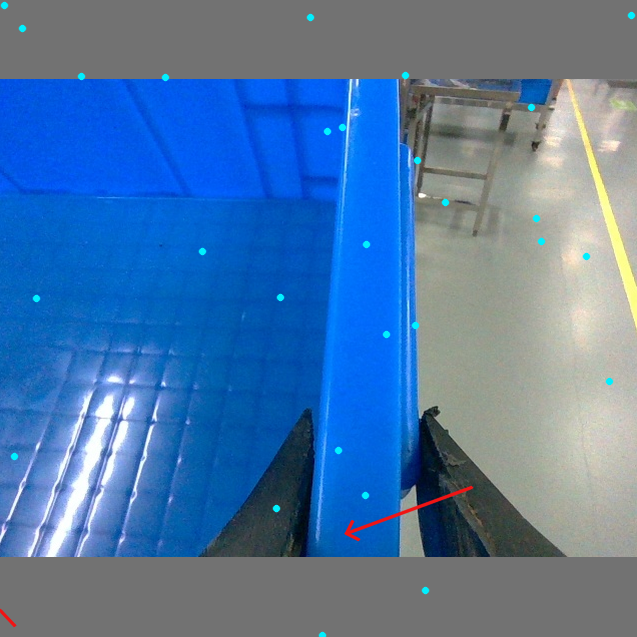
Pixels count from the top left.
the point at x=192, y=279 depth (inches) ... 11.1
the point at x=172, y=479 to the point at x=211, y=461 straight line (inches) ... 0.9
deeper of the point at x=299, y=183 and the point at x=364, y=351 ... point at x=299, y=183
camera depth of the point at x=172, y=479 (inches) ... 8.7
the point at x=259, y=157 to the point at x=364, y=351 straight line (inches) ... 8.2
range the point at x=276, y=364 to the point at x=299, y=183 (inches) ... 4.8
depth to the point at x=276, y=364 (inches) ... 9.8
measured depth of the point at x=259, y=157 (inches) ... 10.0
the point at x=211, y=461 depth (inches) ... 8.8
